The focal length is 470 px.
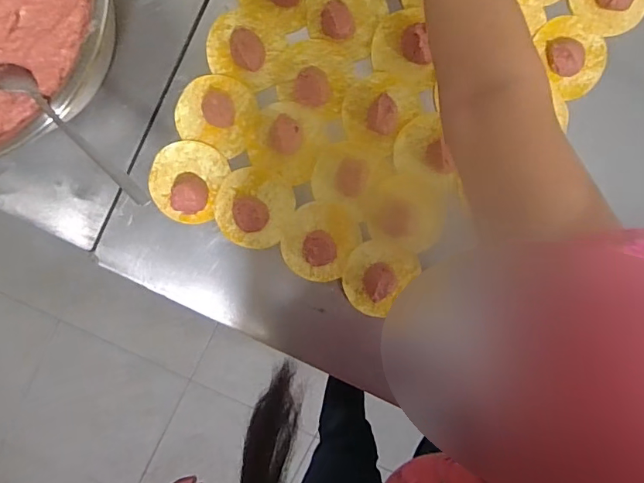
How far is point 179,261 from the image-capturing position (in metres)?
0.51

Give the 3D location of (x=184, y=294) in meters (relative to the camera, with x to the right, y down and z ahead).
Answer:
(-0.148, 0.057, 0.503)

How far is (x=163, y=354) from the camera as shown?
4.440 ft

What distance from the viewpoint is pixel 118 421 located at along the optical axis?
1.36 meters

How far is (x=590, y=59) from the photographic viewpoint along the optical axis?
495 mm

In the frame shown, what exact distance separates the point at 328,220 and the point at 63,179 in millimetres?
281

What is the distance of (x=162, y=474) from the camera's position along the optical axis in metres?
1.33

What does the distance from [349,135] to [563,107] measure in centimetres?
22.8

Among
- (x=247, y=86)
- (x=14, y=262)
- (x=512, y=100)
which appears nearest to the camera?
(x=512, y=100)

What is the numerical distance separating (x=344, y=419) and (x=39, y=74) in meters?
0.70

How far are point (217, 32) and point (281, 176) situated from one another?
15.8cm

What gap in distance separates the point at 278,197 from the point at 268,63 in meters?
0.14

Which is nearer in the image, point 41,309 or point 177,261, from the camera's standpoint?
point 177,261

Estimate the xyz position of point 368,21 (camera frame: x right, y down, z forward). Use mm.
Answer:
(48, -226, 482)

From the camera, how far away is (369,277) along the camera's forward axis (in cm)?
50.3

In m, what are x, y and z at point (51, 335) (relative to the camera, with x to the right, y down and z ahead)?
(-0.772, 0.268, 1.333)

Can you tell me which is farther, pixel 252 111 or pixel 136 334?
pixel 136 334

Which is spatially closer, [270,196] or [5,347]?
[270,196]

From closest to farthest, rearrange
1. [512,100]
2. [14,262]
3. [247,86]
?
1. [512,100]
2. [247,86]
3. [14,262]

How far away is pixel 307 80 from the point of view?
0.46 meters

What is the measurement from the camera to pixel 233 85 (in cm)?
48.1

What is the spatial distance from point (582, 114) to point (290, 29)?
52.2 cm

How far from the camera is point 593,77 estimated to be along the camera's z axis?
0.49m
